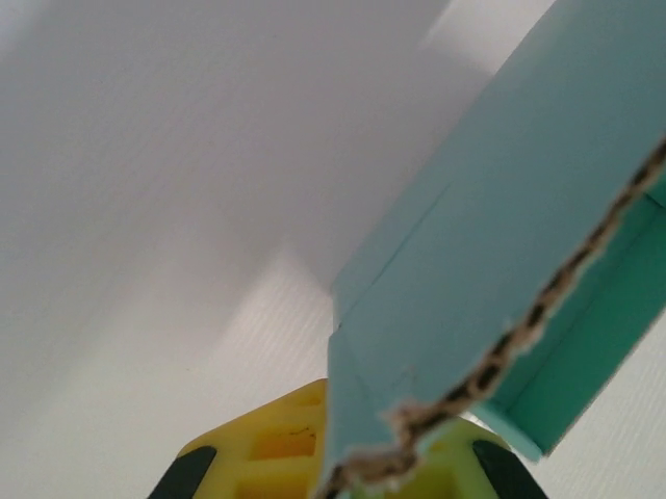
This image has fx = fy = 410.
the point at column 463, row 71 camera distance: 0.220 metres.
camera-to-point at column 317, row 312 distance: 0.205 metres.
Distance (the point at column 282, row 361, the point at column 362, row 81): 0.148 metres.
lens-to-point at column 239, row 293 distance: 0.198 metres.
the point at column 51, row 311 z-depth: 0.183 metres.
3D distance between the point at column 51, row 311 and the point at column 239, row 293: 0.084 metres.
